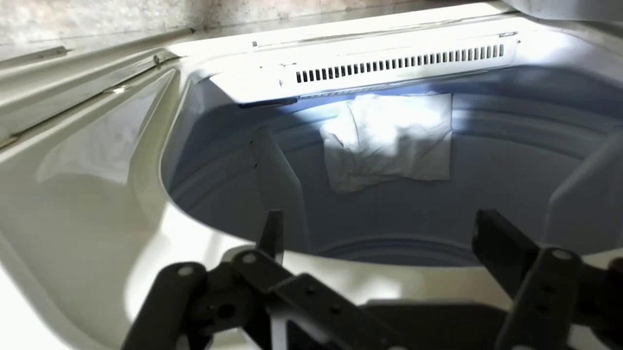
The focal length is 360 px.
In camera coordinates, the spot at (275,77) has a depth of 498 mm.
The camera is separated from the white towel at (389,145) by 749 mm.
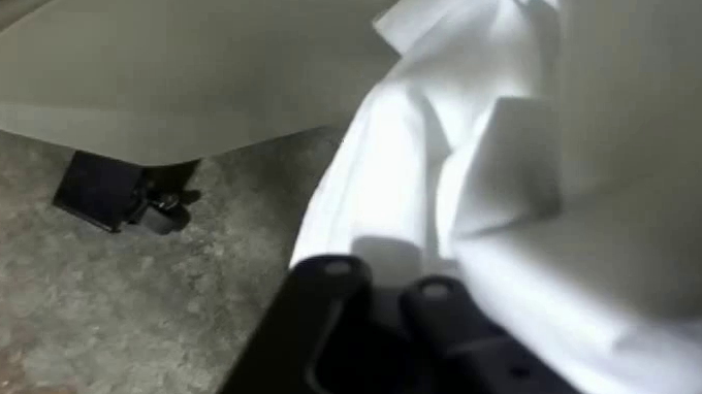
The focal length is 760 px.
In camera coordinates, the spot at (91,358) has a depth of 1039 mm.
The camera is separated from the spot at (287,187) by 1030 mm.
